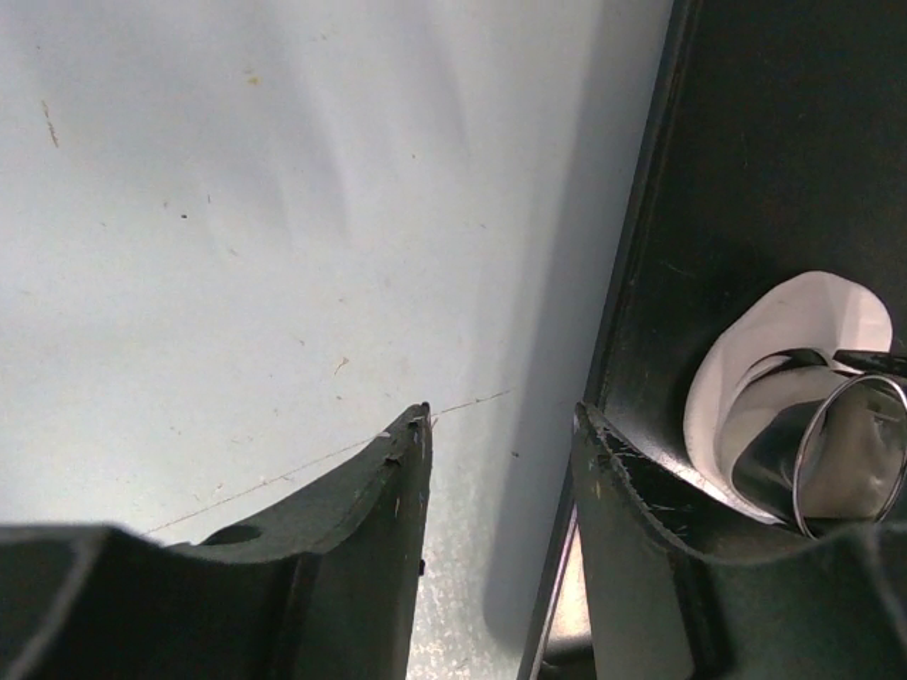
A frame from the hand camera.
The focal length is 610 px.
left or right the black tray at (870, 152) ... Right.
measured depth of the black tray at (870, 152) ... 230 mm.
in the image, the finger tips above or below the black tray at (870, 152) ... Below.
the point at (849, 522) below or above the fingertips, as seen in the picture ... Below.
